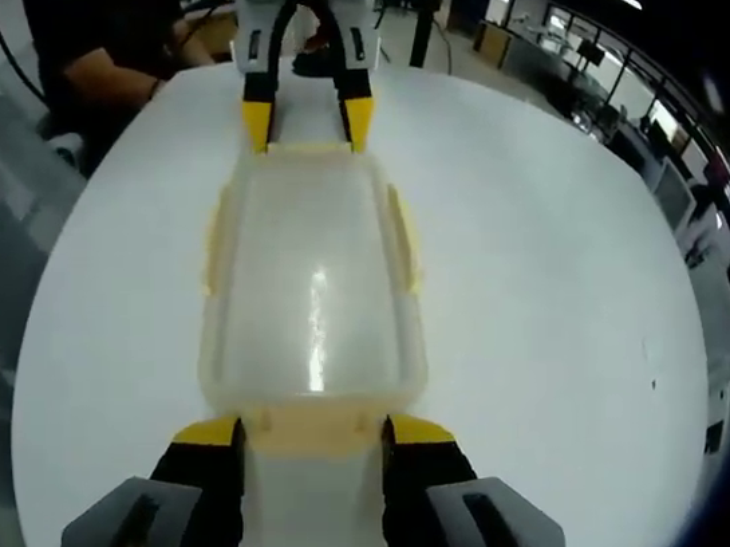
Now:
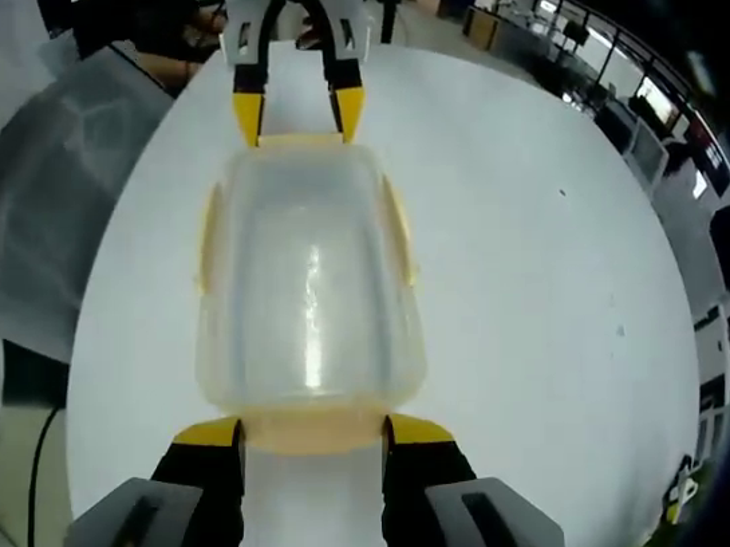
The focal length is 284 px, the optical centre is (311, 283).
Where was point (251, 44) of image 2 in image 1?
moved
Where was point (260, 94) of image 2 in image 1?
moved
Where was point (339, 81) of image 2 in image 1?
moved
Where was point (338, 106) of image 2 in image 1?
moved
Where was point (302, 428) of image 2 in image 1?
moved
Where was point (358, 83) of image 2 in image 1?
moved
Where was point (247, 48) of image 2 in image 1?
moved
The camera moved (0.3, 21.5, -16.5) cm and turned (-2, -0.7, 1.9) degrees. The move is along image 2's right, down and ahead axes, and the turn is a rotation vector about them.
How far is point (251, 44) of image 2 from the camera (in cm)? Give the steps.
Match in image 1: it moved, so can't triangulate
Depth by eye ≈ 14.1 cm
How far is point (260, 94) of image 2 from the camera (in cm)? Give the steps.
Match in image 1: it moved, so can't triangulate
Depth by eye ≈ 16.4 cm
